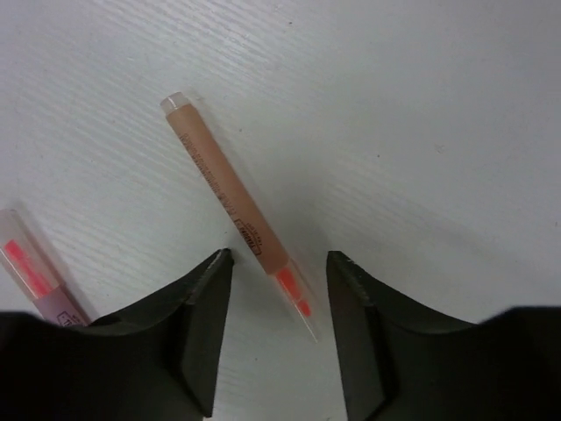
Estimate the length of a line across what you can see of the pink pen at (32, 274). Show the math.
True size ≈ 1.4 cm
Opposite edges: (18, 284), (46, 265)
Size in pixels = √((46 - 18)² + (284 - 265)²) = 34 px
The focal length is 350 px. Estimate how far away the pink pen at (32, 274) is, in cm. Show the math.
Depth = focal length · true size / size in pixels = 350 · 1.4 / 34 = 14.4 cm
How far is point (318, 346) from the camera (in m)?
0.161
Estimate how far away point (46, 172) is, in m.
0.138
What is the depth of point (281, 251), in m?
0.147
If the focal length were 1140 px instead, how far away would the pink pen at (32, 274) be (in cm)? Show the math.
Depth = focal length · true size / size in pixels = 1140 · 1.4 / 34 = 46.9 cm
